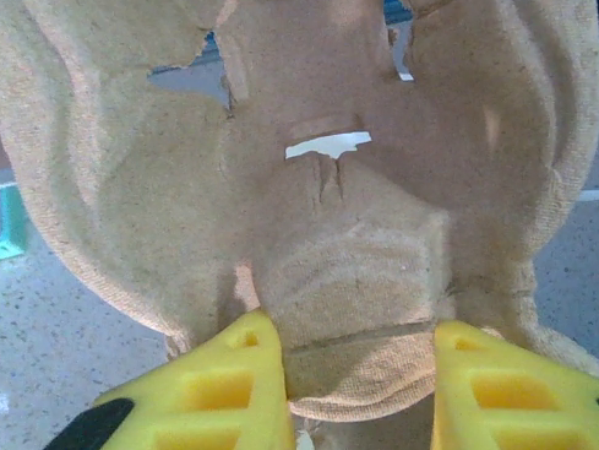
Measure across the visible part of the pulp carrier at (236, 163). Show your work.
Physical size: about 10.1 cm
Edge pixels: (11, 163), (591, 163)
Apparent size = 591 - 11 = 580 px
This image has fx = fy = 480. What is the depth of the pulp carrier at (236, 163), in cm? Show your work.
Distance from the camera = focal length * physical size / apparent size = 480 * 10.1 / 580 = 8.4 cm
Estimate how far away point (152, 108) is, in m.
0.10
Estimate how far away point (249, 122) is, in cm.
11.9
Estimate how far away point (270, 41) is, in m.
0.12
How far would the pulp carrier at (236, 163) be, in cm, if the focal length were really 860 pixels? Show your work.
Distance from the camera = focal length * physical size / apparent size = 860 * 10.1 / 580 = 15.0 cm
